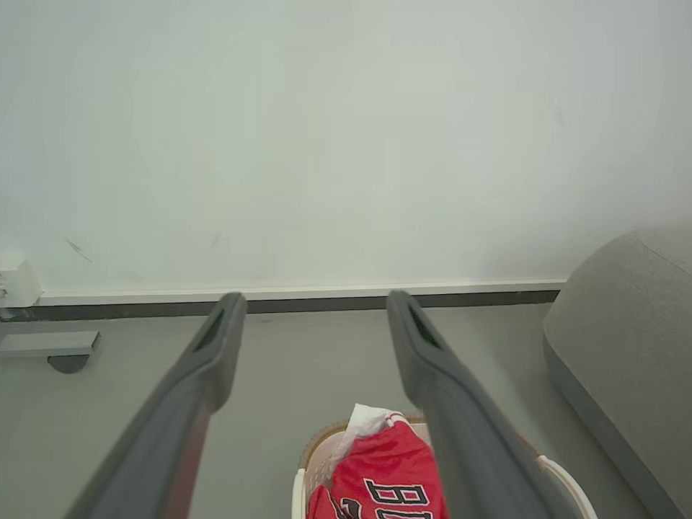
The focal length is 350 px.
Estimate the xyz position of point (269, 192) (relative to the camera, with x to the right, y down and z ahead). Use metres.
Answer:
(-0.140, -0.123, 0.638)

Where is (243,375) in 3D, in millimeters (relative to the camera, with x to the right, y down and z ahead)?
(-194, 221, 636)

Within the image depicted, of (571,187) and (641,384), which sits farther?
(571,187)

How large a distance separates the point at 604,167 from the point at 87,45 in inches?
36.68

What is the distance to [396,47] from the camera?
1.822 ft

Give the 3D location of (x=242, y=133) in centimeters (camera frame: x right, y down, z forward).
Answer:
(-17.1, -20.9, 57.4)

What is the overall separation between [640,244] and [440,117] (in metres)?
0.355

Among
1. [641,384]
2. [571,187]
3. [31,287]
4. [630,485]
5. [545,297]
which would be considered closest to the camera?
[641,384]

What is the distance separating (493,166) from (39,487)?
0.914 metres

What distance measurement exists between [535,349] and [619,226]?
341 millimetres

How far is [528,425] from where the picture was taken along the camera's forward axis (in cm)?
62.5

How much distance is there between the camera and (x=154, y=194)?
59.5cm

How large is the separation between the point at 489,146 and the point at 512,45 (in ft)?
0.526

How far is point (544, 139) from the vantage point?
27.00 inches

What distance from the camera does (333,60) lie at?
547mm

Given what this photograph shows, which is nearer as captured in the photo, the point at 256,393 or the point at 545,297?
the point at 256,393

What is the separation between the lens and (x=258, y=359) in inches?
26.49

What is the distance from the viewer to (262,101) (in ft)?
1.822

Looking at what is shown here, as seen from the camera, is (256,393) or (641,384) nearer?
(641,384)

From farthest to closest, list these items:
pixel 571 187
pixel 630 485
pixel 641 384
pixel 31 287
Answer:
pixel 571 187 → pixel 31 287 → pixel 630 485 → pixel 641 384

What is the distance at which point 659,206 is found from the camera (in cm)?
82.9

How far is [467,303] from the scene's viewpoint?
2.879 ft

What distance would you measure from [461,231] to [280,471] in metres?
0.571
